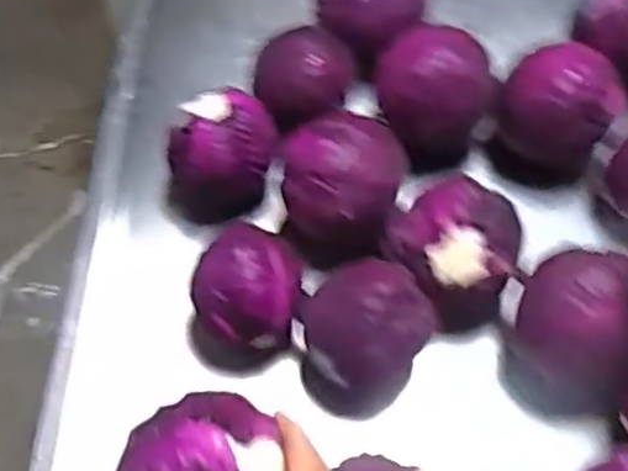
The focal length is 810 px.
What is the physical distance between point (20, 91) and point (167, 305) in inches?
36.67

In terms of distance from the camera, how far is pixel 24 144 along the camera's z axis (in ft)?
5.626

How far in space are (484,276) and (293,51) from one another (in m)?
0.261

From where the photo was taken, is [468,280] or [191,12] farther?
[191,12]

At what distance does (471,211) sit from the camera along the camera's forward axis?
2.073 ft

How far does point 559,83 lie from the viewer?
2.272ft

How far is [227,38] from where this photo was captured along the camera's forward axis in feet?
2.719

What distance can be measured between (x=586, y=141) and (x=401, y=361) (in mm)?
262

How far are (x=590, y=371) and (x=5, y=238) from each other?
1208mm

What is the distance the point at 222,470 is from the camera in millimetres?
423

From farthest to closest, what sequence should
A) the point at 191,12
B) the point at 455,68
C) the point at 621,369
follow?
the point at 191,12, the point at 455,68, the point at 621,369

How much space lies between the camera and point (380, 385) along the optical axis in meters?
0.639

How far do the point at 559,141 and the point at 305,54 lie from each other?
0.237 m

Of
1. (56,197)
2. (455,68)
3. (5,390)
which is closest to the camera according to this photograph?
(455,68)

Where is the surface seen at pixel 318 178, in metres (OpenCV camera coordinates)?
(0.004, -0.046, 0.652)

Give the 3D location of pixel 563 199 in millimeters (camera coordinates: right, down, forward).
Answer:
(230, -34, 759)

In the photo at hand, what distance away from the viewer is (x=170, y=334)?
1094 millimetres

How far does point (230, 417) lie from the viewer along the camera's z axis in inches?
17.28

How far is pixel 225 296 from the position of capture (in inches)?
24.15

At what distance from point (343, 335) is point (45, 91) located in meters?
1.360

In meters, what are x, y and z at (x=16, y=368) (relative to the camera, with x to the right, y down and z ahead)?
(-0.512, 0.228, 1.376)

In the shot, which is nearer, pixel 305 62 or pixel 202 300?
pixel 202 300

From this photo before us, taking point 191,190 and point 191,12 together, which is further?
point 191,12
